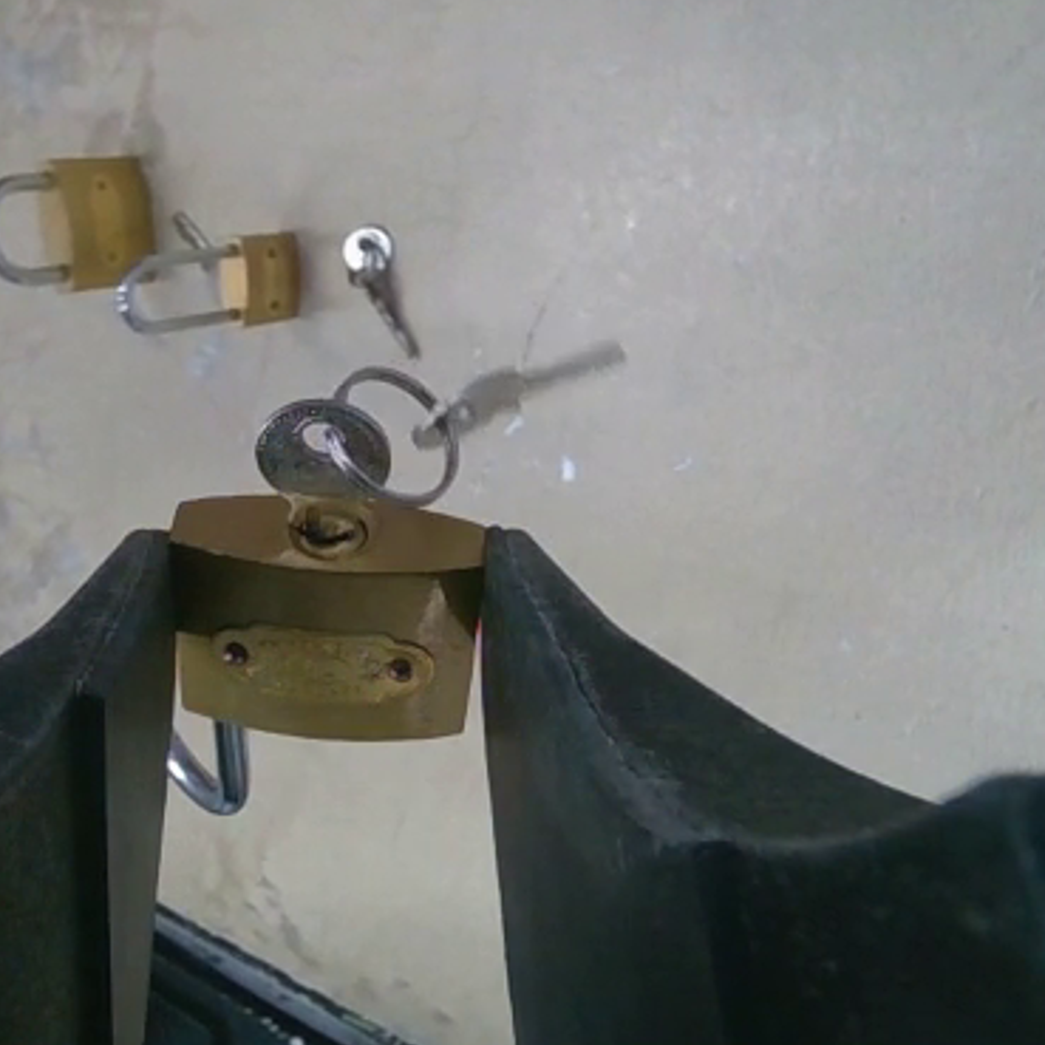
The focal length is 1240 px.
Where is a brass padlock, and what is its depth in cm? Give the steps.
Pixel: (327, 584)
Opposite edges: (316, 738), (330, 500)
Apparent size = sqrt((330 - 316)^2 + (738 - 500)^2) = 238 px
True size ≈ 3.0 cm
Distance = focal length * true size / apparent size = 1240 * 3.0 / 238 = 15.6 cm
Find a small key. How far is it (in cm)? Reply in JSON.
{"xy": [485, 400], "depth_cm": 38.0}
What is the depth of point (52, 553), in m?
0.55
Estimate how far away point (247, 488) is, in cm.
45.8
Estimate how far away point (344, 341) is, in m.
0.41
